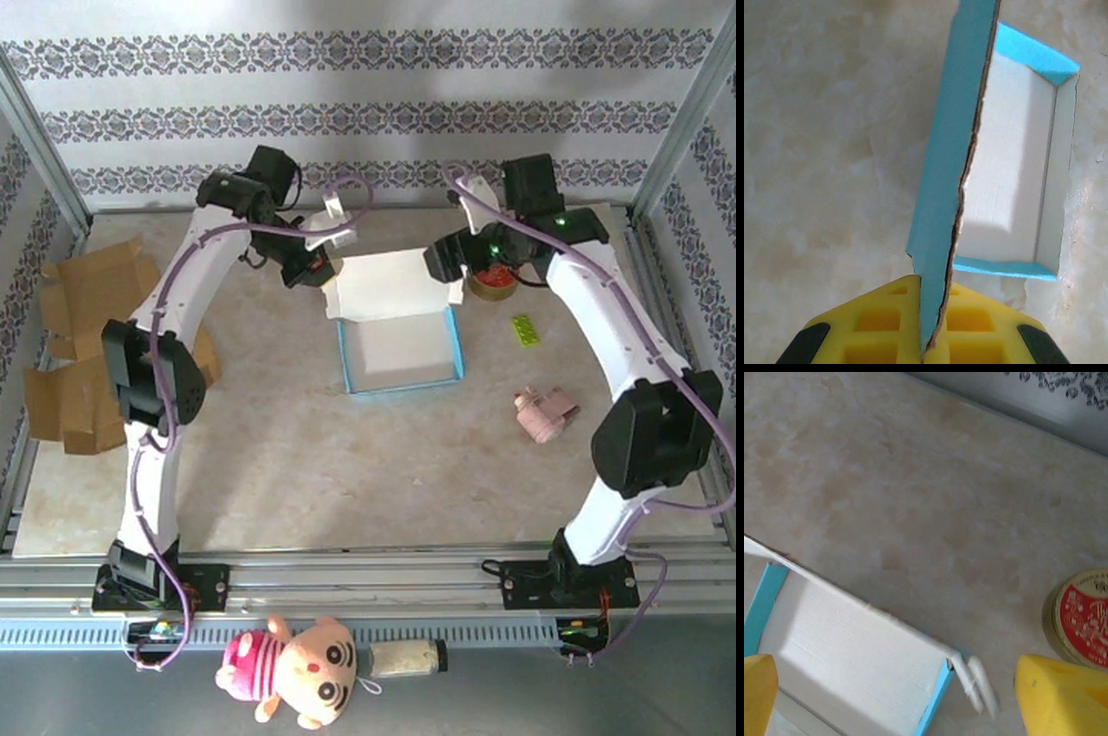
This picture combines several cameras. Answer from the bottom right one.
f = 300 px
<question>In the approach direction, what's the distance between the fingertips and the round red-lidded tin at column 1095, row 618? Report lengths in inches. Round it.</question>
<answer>6 in</answer>
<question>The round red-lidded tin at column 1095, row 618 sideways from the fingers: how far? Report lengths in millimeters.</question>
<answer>Right by 186 mm</answer>
